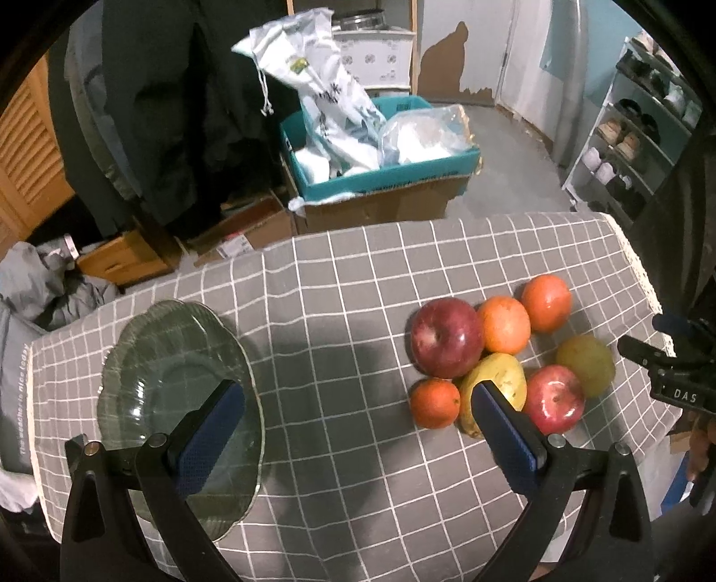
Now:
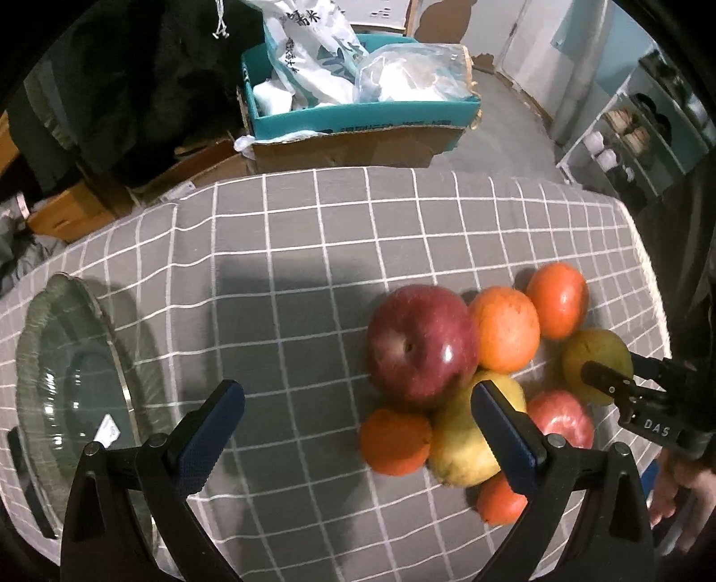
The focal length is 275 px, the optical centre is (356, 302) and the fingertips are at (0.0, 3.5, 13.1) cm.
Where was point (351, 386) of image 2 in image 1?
[402, 371]
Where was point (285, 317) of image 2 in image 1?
[354, 327]
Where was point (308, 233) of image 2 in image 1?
[364, 272]
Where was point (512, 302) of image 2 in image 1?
[504, 304]
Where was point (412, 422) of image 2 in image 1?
[444, 387]
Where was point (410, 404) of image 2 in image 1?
[441, 373]
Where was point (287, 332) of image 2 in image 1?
[357, 337]
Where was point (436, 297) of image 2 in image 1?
[453, 305]
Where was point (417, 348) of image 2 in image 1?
[443, 338]
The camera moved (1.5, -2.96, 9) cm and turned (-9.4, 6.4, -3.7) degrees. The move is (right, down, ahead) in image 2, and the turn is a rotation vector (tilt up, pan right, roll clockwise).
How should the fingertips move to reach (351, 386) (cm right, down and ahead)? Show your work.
Match in image 1: (402, 371)
Lens distortion: small
Without the rotation = (402, 371) rotated by (9.4, -6.4, 3.7) degrees = (367, 326)
Parallax in y = 326 − 386 = -60 px
Pixels from centre = 326 − 302 = 24 px
Depth = (focal length × move down − pixels from centre × move ahead) ÷ parallax = (275 × (-2.96) − 24 × 9) ÷ (-60) = (-814 − 216) ÷ (-60) = -1030 ÷ (-60) = 17.2 cm
Right of the camera = (x − centre x) × depth ÷ focal length = (351 − 356) × 17.2 ÷ 275 = -0.3 cm
Down from the camera = (y − centre y) × depth ÷ focal length = (386 − 302) × 17.2 ÷ 275 = 5.3 cm
Offset = (right, down, depth) − fingertips = (-0.3, 5.3, 17.2) − (0.0, 3.5, 13.1) = (-0.3, 1.8, 4.1) cm
Is that point where the fingertips would close? no
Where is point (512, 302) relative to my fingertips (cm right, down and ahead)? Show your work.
Match in image 1: (504, 304)
Lens distortion: too large to triangulate
Depth by eye ≈ 15.5 cm
Right of the camera ≈ 10.0 cm
Down from the camera ≈ 0.1 cm
Offset = (right, down, depth) − fingertips = (10.0, 0.1, 15.5) − (0.0, 3.5, 13.1) = (10.0, -3.4, 2.4) cm
Is that point where the fingertips would close? no
